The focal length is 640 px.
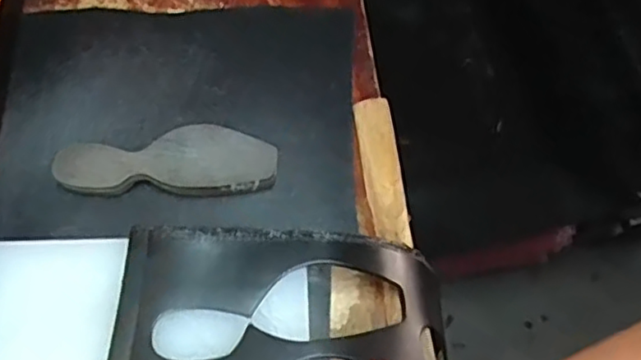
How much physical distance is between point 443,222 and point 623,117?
17.48 inches

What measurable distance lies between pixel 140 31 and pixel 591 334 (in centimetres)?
125.1

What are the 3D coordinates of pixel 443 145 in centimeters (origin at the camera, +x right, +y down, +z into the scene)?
(25.0, -6.9, 130.6)

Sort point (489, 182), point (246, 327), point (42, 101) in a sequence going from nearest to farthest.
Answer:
point (246, 327) → point (42, 101) → point (489, 182)

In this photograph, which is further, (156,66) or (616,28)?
(616,28)

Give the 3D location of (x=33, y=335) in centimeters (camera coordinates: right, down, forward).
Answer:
(-22.2, 12.1, 49.7)

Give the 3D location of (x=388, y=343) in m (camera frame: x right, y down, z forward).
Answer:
(0.054, 0.130, 0.510)

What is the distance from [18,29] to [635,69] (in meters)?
1.141

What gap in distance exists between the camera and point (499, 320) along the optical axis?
1.496 metres

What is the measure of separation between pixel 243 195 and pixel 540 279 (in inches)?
45.17

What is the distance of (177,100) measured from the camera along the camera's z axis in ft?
2.174

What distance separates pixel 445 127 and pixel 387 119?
70.7 cm

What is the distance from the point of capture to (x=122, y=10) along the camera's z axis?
0.725 meters

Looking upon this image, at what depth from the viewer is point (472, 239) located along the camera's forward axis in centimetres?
129.6

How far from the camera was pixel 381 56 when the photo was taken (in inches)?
52.20

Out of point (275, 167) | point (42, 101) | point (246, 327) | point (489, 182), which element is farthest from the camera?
point (489, 182)

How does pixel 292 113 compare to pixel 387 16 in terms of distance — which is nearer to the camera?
pixel 292 113

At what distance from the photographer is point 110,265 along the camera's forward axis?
52.4 centimetres

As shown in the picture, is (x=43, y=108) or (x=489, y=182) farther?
(x=489, y=182)

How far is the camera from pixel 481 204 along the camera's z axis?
1.285 meters

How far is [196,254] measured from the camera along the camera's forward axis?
1.722 feet

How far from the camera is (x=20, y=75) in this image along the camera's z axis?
0.680 meters

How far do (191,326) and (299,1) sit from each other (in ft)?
1.336
